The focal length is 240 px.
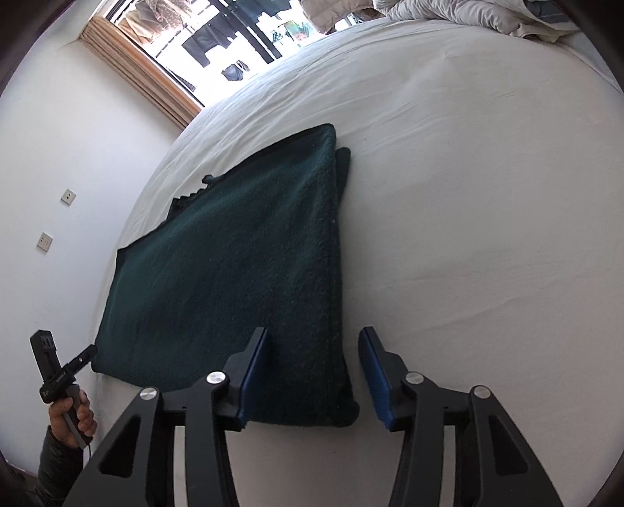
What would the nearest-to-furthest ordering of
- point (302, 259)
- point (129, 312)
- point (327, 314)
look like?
point (327, 314), point (302, 259), point (129, 312)

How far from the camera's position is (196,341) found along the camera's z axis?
17.3 centimetres

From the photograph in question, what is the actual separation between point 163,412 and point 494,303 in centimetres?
15.7

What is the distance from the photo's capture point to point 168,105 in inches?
61.23

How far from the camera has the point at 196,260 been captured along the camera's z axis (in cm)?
22.0

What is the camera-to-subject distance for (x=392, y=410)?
65 millimetres

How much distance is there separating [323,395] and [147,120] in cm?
243.4

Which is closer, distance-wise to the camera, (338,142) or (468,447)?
(468,447)

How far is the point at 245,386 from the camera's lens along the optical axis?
78mm

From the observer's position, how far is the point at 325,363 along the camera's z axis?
4.56 inches

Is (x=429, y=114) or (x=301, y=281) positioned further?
(x=429, y=114)

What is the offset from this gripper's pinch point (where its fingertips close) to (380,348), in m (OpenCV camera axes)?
(0.027, -0.003, -0.033)

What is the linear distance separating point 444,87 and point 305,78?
0.361m

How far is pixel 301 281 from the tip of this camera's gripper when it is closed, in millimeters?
36

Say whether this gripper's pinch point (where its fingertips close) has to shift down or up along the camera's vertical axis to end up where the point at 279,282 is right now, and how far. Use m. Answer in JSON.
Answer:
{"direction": "up", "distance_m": 0.029}

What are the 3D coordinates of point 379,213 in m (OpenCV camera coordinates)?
(0.046, -0.040, 0.161)

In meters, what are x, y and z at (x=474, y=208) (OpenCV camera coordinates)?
(0.104, -0.041, 0.126)

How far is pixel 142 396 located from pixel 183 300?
6.14 inches

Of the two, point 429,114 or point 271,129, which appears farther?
point 271,129

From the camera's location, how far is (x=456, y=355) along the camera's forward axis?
0.101 meters

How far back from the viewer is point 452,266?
12.0cm

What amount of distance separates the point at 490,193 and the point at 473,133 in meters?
0.076

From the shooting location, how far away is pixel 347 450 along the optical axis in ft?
0.327

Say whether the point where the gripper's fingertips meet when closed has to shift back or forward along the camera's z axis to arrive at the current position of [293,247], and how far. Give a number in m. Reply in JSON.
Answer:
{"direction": "forward", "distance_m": 0.034}

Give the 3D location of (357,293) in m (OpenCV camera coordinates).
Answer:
(0.026, 0.013, 0.142)

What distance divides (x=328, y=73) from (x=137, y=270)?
52.4 cm

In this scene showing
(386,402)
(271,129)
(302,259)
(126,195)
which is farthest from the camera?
(126,195)
